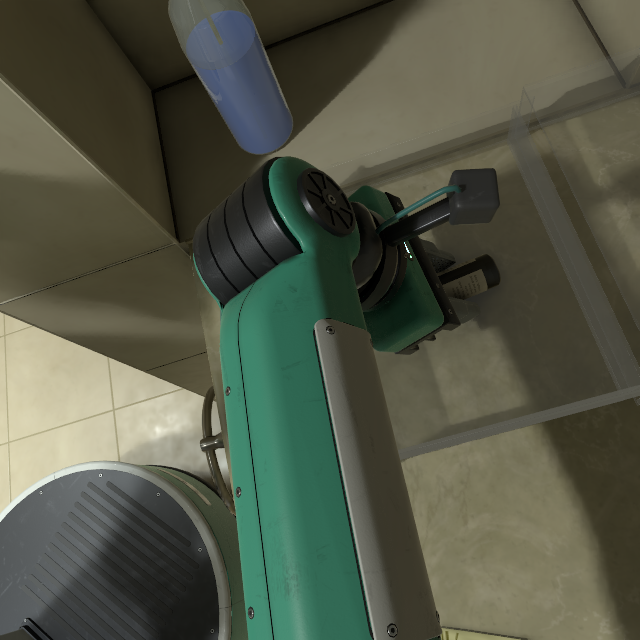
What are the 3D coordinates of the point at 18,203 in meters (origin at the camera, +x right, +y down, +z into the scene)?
(-0.249, -0.096, 0.447)

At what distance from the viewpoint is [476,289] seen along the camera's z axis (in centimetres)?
44.9

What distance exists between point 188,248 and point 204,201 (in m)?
0.052

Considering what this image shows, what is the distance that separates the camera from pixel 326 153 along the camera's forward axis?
21.82 inches

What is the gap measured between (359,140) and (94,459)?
1.169 meters

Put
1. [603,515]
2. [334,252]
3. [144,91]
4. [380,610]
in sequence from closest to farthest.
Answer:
[380,610], [334,252], [603,515], [144,91]

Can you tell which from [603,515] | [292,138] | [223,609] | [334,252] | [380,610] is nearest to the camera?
[380,610]

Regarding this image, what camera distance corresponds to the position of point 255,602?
0.662ft

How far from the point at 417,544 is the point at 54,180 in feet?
1.274

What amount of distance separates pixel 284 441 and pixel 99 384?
136.6 cm

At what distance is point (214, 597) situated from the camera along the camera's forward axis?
3.137 feet

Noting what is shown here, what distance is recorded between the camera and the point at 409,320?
34.2 centimetres

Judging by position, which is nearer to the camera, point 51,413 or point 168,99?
point 168,99

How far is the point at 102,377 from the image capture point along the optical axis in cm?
145.1

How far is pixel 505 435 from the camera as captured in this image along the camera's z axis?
1.430 feet

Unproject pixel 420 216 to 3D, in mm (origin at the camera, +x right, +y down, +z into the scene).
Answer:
(58, -60, 312)

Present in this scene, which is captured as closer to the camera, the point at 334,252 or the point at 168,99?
the point at 334,252

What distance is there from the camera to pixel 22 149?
395 millimetres

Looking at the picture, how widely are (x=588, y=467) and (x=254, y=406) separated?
1.018 feet

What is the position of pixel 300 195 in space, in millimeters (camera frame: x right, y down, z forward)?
(-10, -61, 264)

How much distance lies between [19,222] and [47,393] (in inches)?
45.29

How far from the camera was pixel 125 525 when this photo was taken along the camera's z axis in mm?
1031

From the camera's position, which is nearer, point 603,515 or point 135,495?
point 603,515
